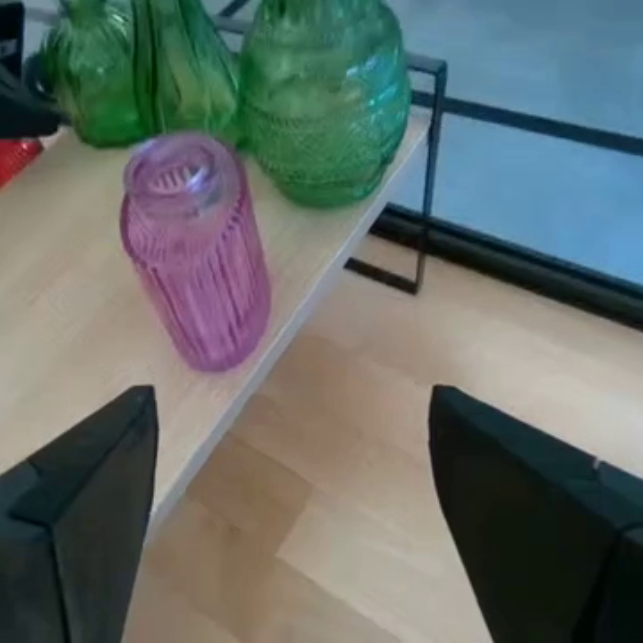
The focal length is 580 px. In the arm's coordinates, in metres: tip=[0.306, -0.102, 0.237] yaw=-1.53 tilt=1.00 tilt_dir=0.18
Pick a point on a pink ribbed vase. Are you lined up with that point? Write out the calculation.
Pink ribbed vase: pixel (190, 231)
Spot straight below the gripper: (362, 615)
Gap right in the image ≈ -0.034 m
Gap up in the image ≈ 0.083 m
Image right, in the arm's axes = (cos(yaw), sin(yaw)) = (cos(-1.53), sin(-1.53)) = (0.041, -0.999)
Image up, in the arm's axes = (-sin(yaw), cos(yaw)) = (0.999, 0.041)
Move = gap right * image right + gap up * image up = -0.034 * (0.041, -0.999) + 0.083 * (0.999, 0.041) = (0.082, 0.037) m
New position = tip + move = (0.306, -0.102) + (0.082, 0.037) = (0.388, -0.065) m
Length of the move = sqrt(0.082^2 + 0.037^2) = 0.090 m
Lined up (within 0.02 m)? 0.090 >= 0.02, so no
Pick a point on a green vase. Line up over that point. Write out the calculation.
Green vase: pixel (324, 81)
Spot straight below the gripper: (362, 615)
Gap right in the image ≈ 0.015 m (measured in the arm's xy plane; from this camera angle, the point appears left of the landing spot)
Gap up in the image ≈ 0.156 m
Image right, in the arm's axes = (cos(yaw), sin(yaw)) = (cos(-1.53), sin(-1.53)) = (0.041, -0.999)
Image up, in the arm's axes = (-sin(yaw), cos(yaw)) = (0.999, 0.041)
Move = gap right * image right + gap up * image up = 0.015 * (0.041, -0.999) + 0.156 * (0.999, 0.041) = (0.156, -0.009) m
New position = tip + move = (0.306, -0.102) + (0.156, -0.009) = (0.462, -0.111) m
Length of the move = sqrt(0.156^2 + (-0.009)^2) = 0.156 m
Lined up before moving (within 0.02 m)? 0.156 >= 0.02, so no
